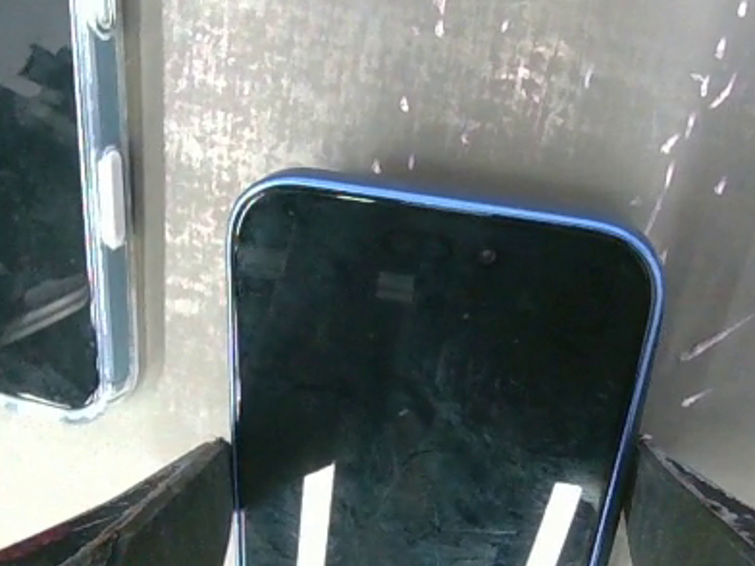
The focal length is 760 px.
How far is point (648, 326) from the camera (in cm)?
12.4
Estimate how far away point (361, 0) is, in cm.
13.3
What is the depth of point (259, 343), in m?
0.14
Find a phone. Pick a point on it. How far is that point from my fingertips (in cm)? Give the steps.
Where the fingertips would meet: pixel (431, 459), depth ≈ 14.9 cm
Phone: pixel (443, 355), depth ≈ 12.9 cm
Ahead = object depth − fingertip depth = 12.9 − 14.9 = -2.0 cm
Right of the fingertips ≈ 0.3 cm
Down from the fingertips ≈ -2.0 cm
Total distance = √(ahead² + right² + down²) = √((-2.0)² + 0.3² + (-2.0)²) = 2.8 cm
